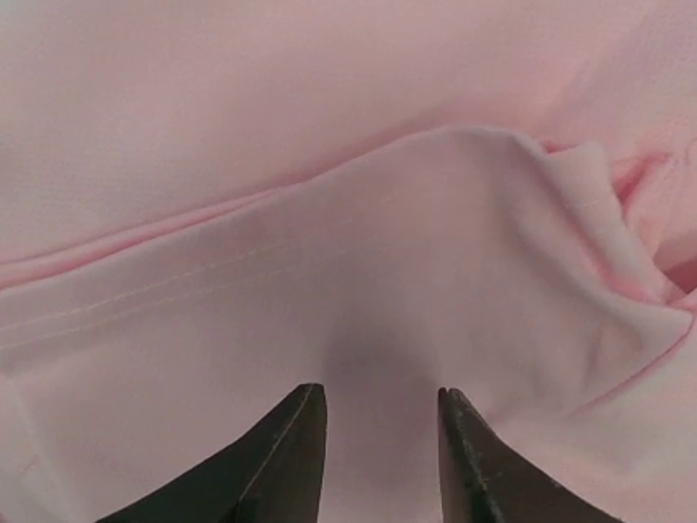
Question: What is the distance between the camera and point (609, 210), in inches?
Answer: 5.3 in

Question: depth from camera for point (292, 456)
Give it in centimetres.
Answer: 10.4 cm

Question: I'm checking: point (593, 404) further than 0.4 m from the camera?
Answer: no

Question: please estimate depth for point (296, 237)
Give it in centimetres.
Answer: 15.4 cm

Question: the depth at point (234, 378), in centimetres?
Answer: 16.8 cm

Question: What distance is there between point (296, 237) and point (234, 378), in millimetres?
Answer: 42 mm

